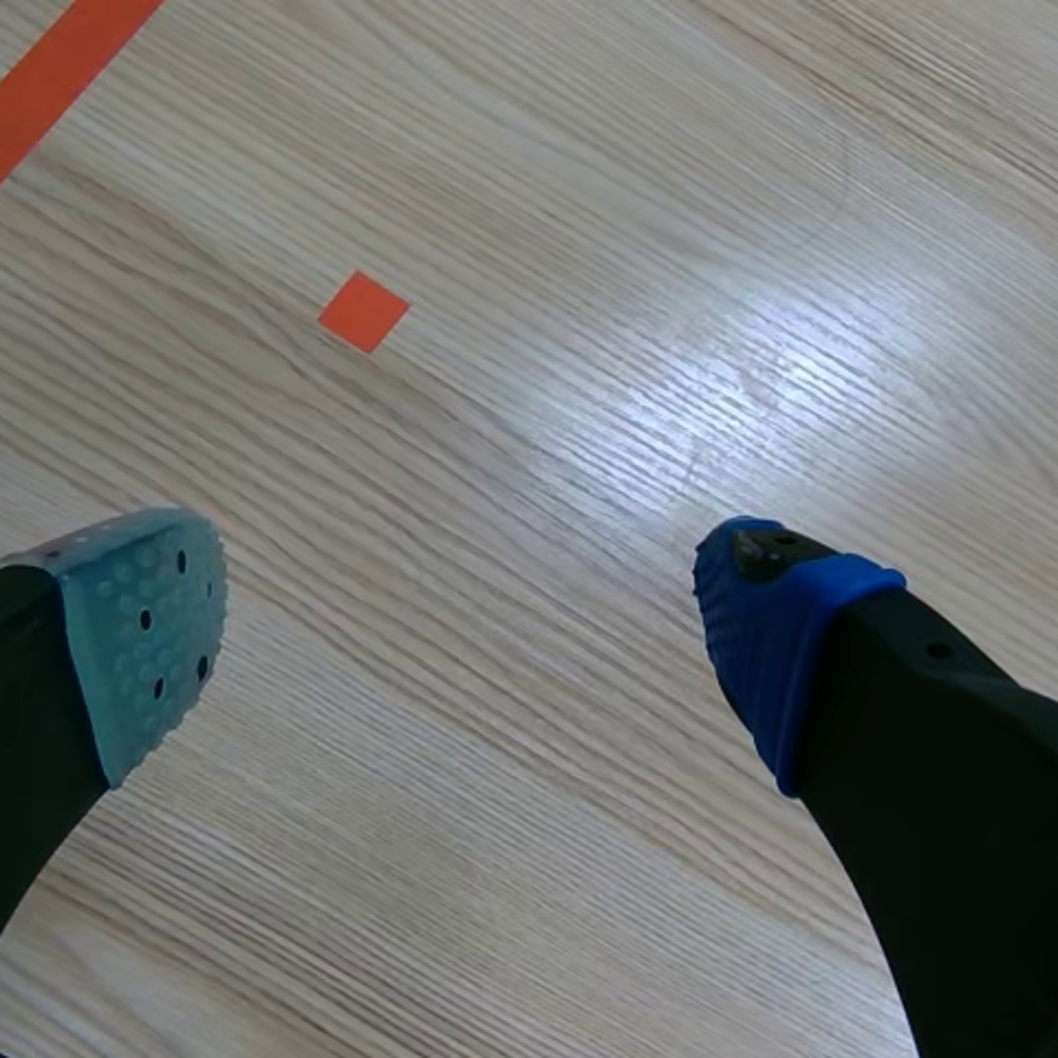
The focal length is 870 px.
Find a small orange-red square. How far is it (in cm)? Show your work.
Location: (362, 314)
Endpoints: (345, 341), (380, 288)
Span in the image = sqrt((380 - 345)^2 + (341 - 288)^2) = 64 px
Physical span ≈ 2.0 cm
Distance = focal length * physical span / span in the image = 870 * 2.0 / 64 = 27.2 cm
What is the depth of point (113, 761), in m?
0.109
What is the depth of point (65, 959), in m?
0.213
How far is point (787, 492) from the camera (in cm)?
26.8
